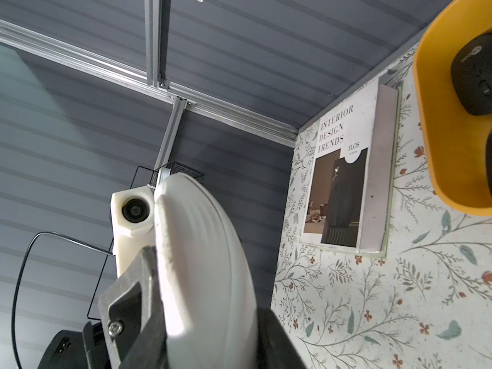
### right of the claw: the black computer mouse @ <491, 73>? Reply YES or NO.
YES

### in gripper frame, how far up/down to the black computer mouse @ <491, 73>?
5.4 centimeters up

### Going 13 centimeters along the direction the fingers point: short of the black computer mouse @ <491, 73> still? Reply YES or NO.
YES

